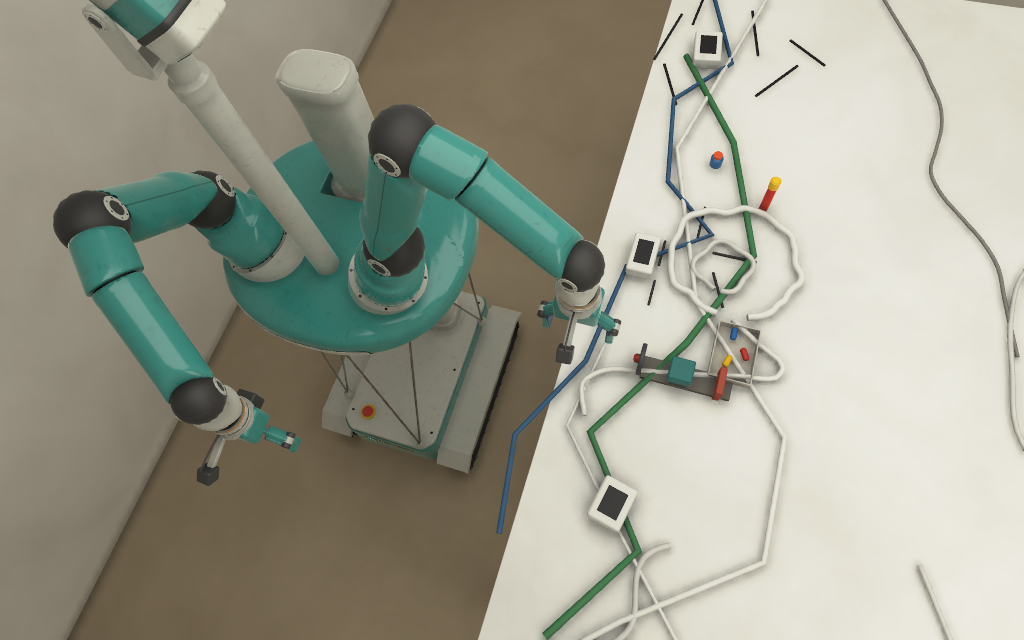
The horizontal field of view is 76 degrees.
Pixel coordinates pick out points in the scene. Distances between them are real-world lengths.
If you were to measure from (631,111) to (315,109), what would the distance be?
1.722 m

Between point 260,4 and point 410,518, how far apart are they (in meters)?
1.732

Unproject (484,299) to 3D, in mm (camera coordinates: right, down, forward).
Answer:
(-89, -66, 2130)

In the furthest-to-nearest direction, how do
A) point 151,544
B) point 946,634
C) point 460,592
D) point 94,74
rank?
point 151,544
point 460,592
point 94,74
point 946,634

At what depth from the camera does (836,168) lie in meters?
1.587

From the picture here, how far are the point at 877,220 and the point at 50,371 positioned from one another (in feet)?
6.879

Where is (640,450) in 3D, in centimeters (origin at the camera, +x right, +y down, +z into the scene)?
(26.6, 27.0, 136.8)

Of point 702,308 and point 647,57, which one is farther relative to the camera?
point 647,57

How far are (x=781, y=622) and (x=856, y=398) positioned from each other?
0.474m

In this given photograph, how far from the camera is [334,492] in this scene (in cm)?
213.7

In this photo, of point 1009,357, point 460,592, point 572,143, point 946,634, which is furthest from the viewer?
point 572,143

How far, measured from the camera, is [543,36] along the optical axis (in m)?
2.821

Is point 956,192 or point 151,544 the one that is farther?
point 151,544

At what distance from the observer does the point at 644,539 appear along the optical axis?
130.0 cm

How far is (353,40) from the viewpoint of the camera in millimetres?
2761

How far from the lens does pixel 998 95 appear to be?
1.626 metres

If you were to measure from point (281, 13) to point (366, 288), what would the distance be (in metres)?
1.530

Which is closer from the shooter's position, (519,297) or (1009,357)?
(1009,357)

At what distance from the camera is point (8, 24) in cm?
142.1

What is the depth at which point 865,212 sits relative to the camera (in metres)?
1.534

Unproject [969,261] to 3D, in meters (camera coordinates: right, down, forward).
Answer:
(1.012, -0.129, 1.464)

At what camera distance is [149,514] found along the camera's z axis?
7.102 feet

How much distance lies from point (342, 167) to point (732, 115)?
3.227ft
